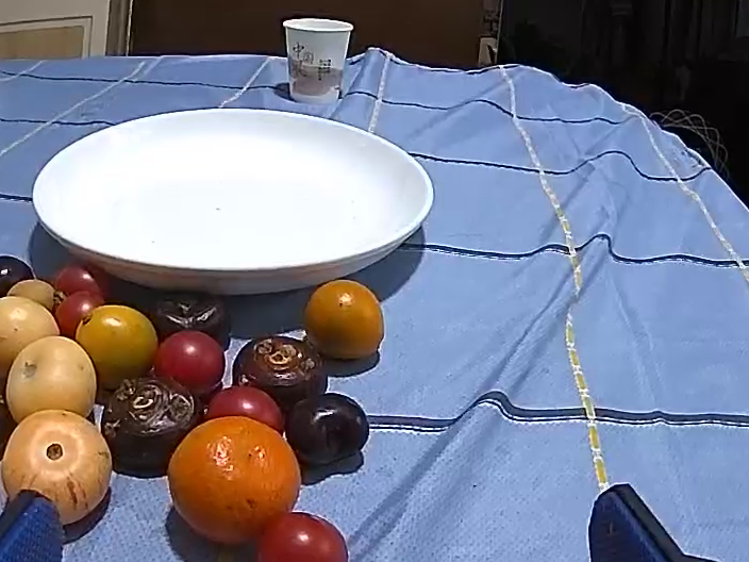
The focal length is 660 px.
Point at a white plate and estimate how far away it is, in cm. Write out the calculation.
Position in the image: (227, 201)
Edges: (34, 201), (431, 201)
Size in pixels = 431 − 34 = 397 px
True size ≈ 24.8 cm
Depth = focal length × true size ÷ size in pixels = 660 × 24.8 ÷ 397 = 41.2 cm
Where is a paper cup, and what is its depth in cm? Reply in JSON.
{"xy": [315, 43], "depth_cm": 63.3}
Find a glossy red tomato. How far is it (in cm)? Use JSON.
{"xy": [303, 551], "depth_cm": 20.0}
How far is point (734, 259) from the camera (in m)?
0.42
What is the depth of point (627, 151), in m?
0.60
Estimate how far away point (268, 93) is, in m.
0.70
